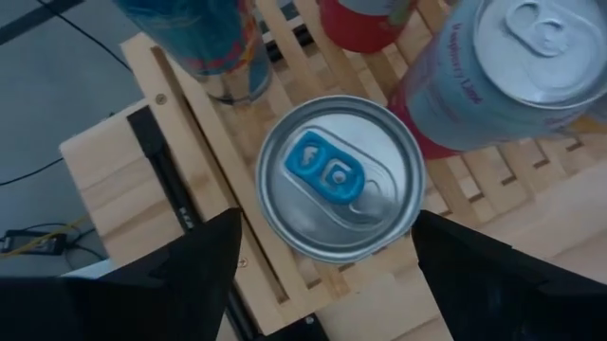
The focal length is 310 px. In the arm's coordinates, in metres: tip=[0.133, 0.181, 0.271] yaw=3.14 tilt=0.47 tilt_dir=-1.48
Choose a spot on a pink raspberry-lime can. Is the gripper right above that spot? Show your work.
Pink raspberry-lime can: pixel (505, 80)
Spot straight below the gripper: (333, 226)
Offset right in the picture ≈ 0.064 m
Offset up in the picture ≈ 0.053 m
Picture right, in the arm's axes = (cos(yaw), sin(yaw)) = (cos(3.14), sin(3.14)) = (-1.000, 0.002)
Picture up, in the arm's axes = (-sin(yaw), cos(yaw)) = (-0.002, -1.000)
Move = offset right × picture right + offset up × picture up = 0.064 × (-1.000, 0.002) + 0.053 × (-0.002, -1.000) = (-0.064, -0.053) m
Target = tip + move = (0.133, 0.181) + (-0.064, -0.053) = (0.069, 0.128) m
Distance to move = √((-0.064)² + (-0.053)²) = 0.083 m
Lined up (within 0.02 m)? 0.083 ≥ 0.02, so no
